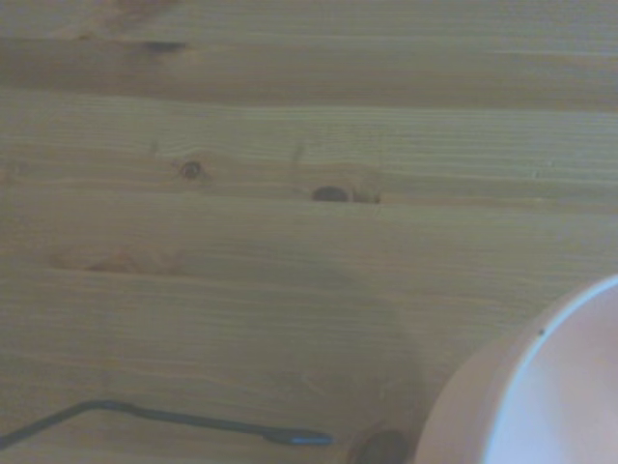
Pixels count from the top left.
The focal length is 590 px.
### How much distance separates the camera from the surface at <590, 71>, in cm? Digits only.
33.7

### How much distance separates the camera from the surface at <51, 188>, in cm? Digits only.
33.9

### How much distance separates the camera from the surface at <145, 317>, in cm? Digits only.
31.8

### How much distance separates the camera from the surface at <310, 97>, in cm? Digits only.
34.3

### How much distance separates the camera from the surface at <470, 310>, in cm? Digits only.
31.0

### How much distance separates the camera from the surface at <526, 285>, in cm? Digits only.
31.1

